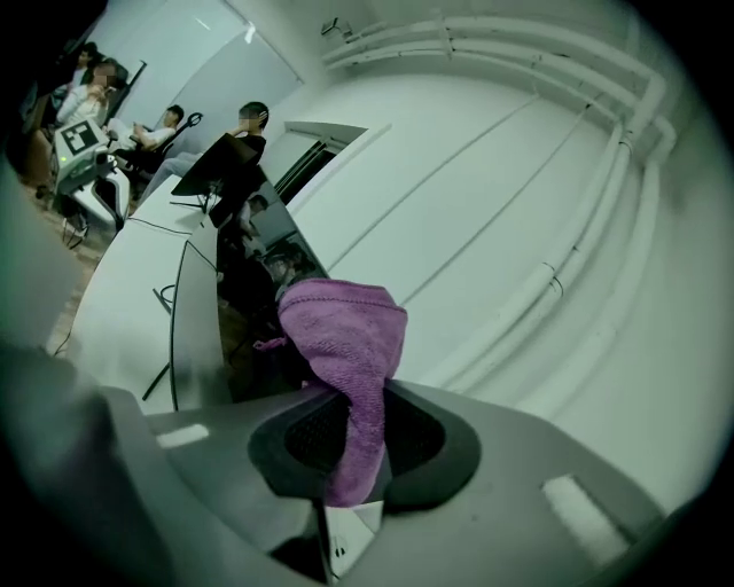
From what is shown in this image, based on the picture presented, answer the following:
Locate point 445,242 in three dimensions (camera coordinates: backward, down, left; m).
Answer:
(-0.502, -0.164, -0.252)

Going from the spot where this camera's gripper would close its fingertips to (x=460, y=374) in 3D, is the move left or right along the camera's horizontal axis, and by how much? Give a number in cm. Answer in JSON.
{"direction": "right", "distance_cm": 22.7}

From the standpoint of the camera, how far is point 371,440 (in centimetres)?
8.9

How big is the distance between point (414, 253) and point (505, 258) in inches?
10.83

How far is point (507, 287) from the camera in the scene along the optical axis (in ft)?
1.304

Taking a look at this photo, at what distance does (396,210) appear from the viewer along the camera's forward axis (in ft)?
1.994

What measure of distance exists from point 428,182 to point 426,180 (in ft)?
0.058

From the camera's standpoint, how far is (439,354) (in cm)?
43.9

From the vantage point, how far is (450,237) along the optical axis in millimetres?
499

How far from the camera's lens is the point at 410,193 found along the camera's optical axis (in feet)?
1.966

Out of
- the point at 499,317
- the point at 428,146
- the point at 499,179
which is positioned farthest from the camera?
the point at 428,146

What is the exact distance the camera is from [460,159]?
53.6 centimetres

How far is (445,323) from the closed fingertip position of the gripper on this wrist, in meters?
0.417

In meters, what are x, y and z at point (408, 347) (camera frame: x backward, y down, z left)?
(-0.482, 0.155, -0.127)

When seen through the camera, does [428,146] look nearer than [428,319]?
No

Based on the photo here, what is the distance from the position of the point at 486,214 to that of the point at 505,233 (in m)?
0.085

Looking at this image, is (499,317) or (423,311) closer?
(499,317)

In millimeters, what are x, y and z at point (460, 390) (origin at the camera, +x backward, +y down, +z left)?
(-352, 228, -228)

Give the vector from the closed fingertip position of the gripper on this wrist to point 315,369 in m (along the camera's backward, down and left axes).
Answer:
(0.014, -0.010, 0.021)

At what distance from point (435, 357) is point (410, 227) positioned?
1.395 feet

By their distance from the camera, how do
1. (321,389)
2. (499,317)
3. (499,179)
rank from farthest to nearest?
(499,179) > (499,317) > (321,389)

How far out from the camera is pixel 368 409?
0.089 m

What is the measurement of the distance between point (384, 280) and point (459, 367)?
338 mm

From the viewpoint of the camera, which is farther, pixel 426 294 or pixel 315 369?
pixel 426 294

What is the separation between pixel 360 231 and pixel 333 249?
0.447ft

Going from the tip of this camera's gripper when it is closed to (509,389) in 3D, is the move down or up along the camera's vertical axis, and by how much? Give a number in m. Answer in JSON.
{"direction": "down", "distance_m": 0.181}

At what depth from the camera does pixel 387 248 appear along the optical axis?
1.933ft
